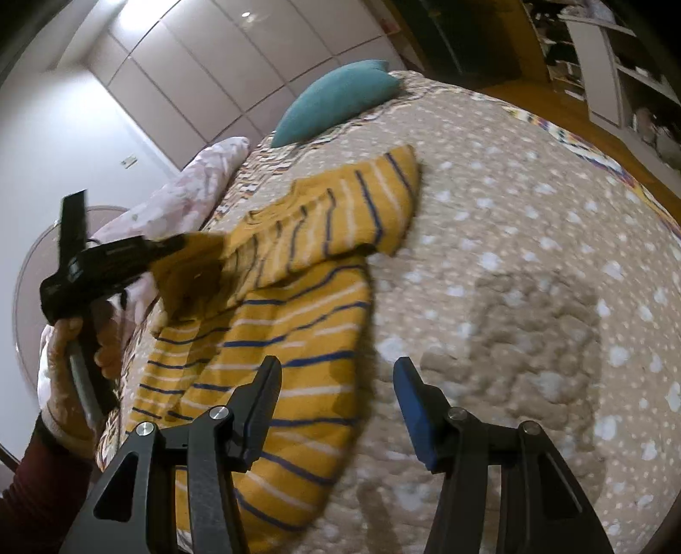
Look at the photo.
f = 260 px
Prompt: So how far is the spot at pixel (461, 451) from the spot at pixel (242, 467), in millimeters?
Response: 62

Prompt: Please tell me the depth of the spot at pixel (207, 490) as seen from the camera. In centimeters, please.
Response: 4.1

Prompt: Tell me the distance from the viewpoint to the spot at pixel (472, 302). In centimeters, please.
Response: 15.6

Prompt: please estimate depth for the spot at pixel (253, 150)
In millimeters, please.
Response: 1273

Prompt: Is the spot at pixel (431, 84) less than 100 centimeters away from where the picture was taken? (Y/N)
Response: Y

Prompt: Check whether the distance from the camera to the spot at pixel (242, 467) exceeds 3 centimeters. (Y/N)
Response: Y

